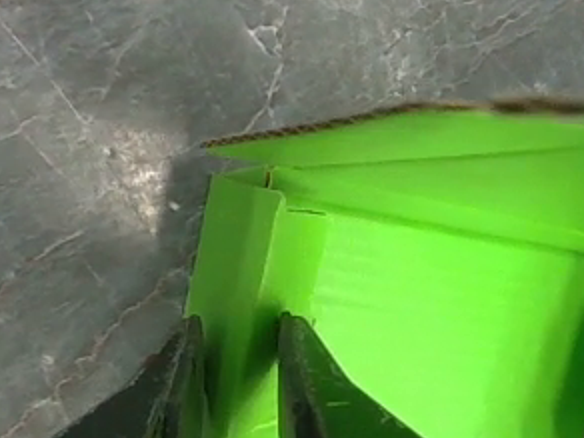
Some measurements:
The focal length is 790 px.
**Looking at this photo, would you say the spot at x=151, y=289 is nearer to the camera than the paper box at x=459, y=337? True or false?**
true

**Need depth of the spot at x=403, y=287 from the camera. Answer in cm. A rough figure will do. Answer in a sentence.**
The camera sees the spot at x=403, y=287 at a depth of 18 cm.

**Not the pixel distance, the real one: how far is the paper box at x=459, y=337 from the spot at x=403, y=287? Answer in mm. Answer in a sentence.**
The distance from the paper box at x=459, y=337 to the spot at x=403, y=287 is 22 mm.

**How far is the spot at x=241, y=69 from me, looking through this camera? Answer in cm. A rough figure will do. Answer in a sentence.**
The spot at x=241, y=69 sits 16 cm from the camera.

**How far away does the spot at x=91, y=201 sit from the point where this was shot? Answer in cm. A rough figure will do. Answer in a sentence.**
From where the picture was taken, the spot at x=91, y=201 is about 15 cm away.

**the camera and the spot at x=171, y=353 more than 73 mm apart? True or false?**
true

